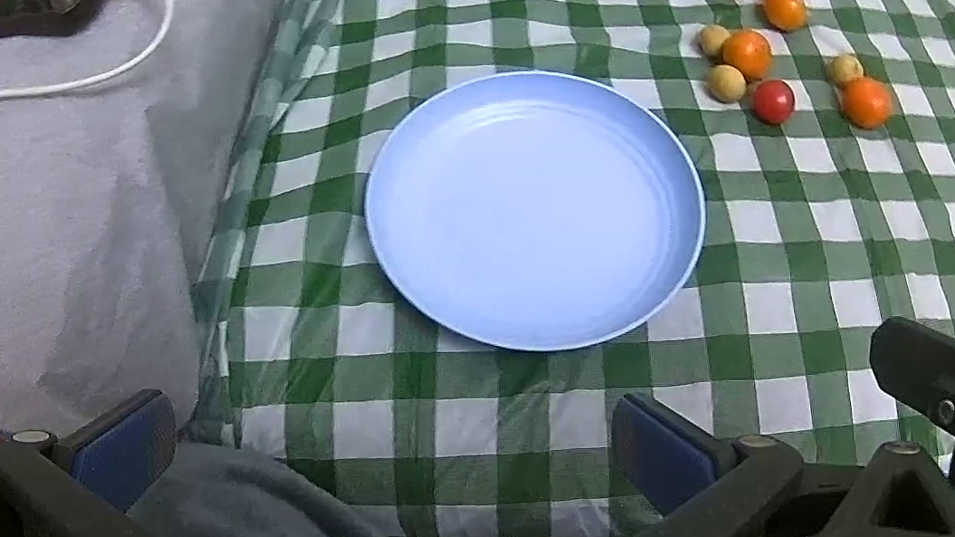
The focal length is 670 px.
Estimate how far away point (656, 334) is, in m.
0.349
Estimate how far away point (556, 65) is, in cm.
45.6
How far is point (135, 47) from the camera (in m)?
0.322
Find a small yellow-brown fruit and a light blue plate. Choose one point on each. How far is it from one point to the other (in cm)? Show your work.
Small yellow-brown fruit: at (725, 81), depth ≈ 42.5 cm
Light blue plate: at (534, 207), depth ≈ 39.7 cm
Difference in the image plane ≈ 17.5 cm
Depth difference = 42.5 - 39.7 = 2.8 cm
Distance = √(difference in the image plane² + depth difference²) = √(17.5² + 2.8²) = 17.7 cm
